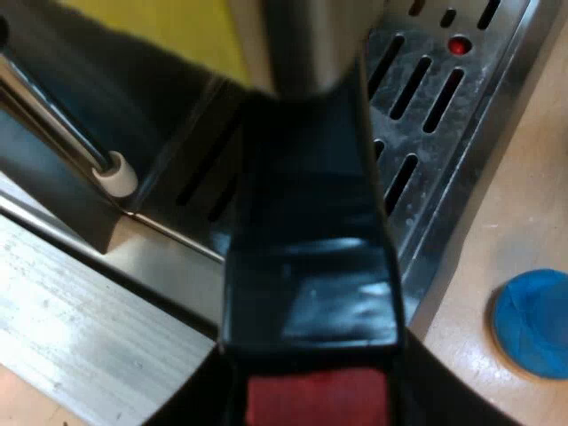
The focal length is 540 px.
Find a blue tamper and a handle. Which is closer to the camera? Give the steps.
Blue tamper: pixel (532, 324), depth ≈ 23.6 cm
Handle: pixel (306, 266), depth ≈ 7.4 cm
Comparison: 7.4 < 23.6
Closer to the camera: handle
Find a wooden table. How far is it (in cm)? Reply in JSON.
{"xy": [506, 222], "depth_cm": 27.6}
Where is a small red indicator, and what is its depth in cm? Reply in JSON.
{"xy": [458, 44], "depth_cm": 25.4}
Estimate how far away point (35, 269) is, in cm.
23.1
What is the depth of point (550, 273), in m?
0.251
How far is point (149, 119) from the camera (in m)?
0.219
